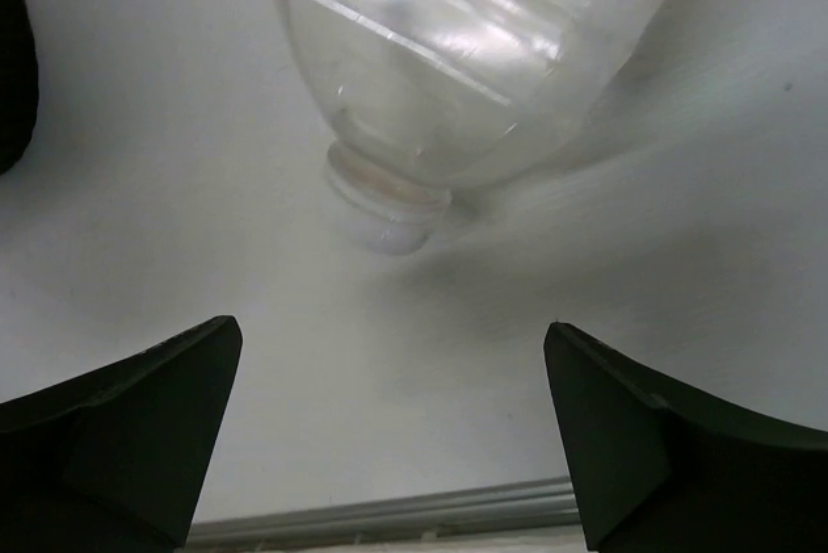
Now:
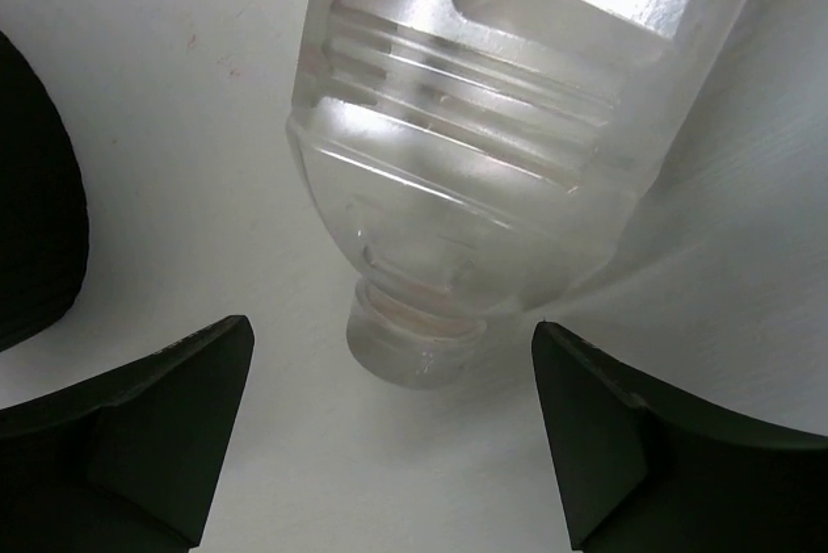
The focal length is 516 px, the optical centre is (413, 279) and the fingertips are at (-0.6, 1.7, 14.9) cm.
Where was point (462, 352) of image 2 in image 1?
[428, 221]
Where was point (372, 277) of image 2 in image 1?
[346, 138]
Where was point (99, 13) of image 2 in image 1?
out of view
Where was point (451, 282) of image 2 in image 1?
[423, 148]
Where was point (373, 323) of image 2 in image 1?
[344, 186]
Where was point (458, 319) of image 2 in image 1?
[426, 187]
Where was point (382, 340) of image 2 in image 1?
[352, 204]
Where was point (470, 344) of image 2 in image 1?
[436, 214]
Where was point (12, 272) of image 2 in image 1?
out of view
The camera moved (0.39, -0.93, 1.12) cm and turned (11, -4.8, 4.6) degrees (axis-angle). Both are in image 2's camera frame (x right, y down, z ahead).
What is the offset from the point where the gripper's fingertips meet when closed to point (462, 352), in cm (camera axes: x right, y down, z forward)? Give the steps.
Match in image 1: (428, 221)
Lens distortion: small
Without the rotation = (428, 221) rotated by (-11, 4.8, -4.6) degrees = (471, 318)
Shift in y = 318 - 352 = -34 px
Pixels from centre = 318 - 279 = 39 px
Depth = (focal length * move down - pixels from centre * move ahead) / shift = (516 * (-0.93) - 39 * 1.12) / (-34) = (-479.88 - 43.68) / (-34) = -523.56 / (-34) = 15.4 cm
Right of the camera = (x - centre x) * depth / focal length = (462 - 413) * 15.4 / 516 = 1.5 cm
Down from the camera = (y - centre y) * depth / focal length = (352 - 279) * 15.4 / 516 = 2.2 cm
Offset = (right, down, depth) - fingertips = (1.5, 2.2, 15.4) - (-0.6, 1.7, 14.9) = (2.1, 0.5, 0.5) cm
Would the fingertips close on that exact spot? maybe
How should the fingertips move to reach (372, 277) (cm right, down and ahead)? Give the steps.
Match in image 1: (346, 138)
Lens distortion: small
Without the rotation = (346, 138) rotated by (-11, 4.8, -4.6) degrees = (384, 245)
Shift in y = 245 - 277 = -32 px
Pixels from centre = 245 - 279 = -34 px
Depth = (focal length * move down - pixels from centre * move ahead) / shift = (516 * (-0.93) - (-34) * 1.12) / (-32) = (-479.88 - (-38.08)) / (-32) = -441.8 / (-32) = 13.8 cm
Right of the camera = (x - centre x) * depth / focal length = (372 - 413) * 13.8 / 516 = -1.1 cm
Down from the camera = (y - centre y) * depth / focal length = (277 - 279) * 13.8 / 516 = -0.1 cm
Offset = (right, down, depth) - fingertips = (-1.1, -0.1, 13.8) - (-0.6, 1.7, 14.9) = (-0.5, -1.8, -1.1) cm
Would the fingertips close on that exact spot? no
